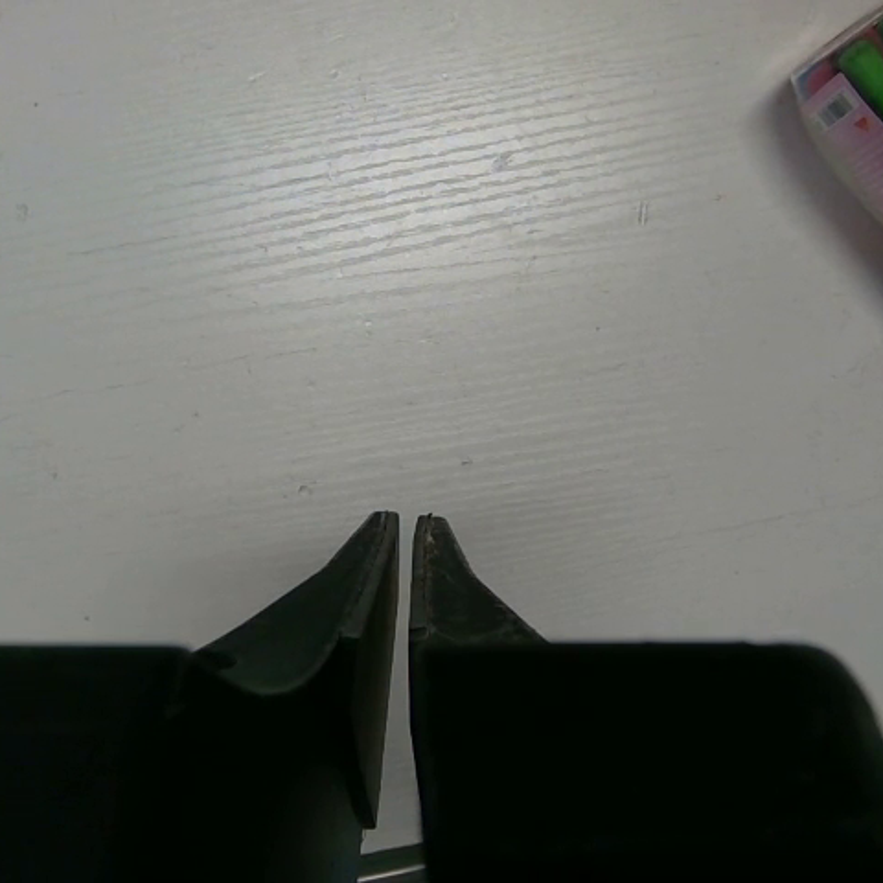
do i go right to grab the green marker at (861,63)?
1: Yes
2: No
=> 1: Yes
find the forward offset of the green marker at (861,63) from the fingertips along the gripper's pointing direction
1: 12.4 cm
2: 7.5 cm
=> 1: 12.4 cm
